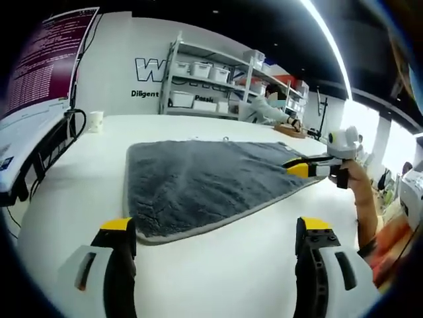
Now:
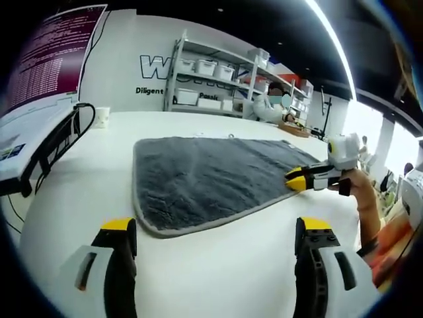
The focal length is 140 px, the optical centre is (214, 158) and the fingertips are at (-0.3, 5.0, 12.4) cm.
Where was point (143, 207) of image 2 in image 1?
[133, 213]
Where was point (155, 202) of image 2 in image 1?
[144, 208]
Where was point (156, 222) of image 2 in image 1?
[143, 229]
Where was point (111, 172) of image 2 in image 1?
[103, 178]
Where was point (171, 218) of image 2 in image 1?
[159, 225]
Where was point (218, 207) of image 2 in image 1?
[207, 212]
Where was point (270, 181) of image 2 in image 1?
[262, 184]
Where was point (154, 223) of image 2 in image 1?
[142, 230]
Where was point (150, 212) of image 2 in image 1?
[138, 218]
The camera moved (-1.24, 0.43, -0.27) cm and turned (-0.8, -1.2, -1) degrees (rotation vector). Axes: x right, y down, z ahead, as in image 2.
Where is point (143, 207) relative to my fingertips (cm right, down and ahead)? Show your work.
In image 1: (133, 213)
Lens distortion: too large to triangulate
Depth ≈ 15.9 cm
Right of the camera ≈ -9.3 cm
Down from the camera ≈ 6.4 cm
From the fingertips = (right, down, depth) − fingertips = (-9.3, 6.4, 15.9) − (-0.3, 5.0, 12.4) = (-9.0, 1.4, 3.5) cm
Would the fingertips close on that exact spot? no
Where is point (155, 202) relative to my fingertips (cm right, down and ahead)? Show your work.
In image 1: (144, 208)
Lens distortion: too large to triangulate
Depth ≈ 17.1 cm
Right of the camera ≈ -7.9 cm
Down from the camera ≈ 5.9 cm
From the fingertips = (right, down, depth) − fingertips = (-7.9, 5.9, 17.1) − (-0.3, 5.0, 12.4) = (-7.6, 0.9, 4.7) cm
Would the fingertips close on that exact spot? no
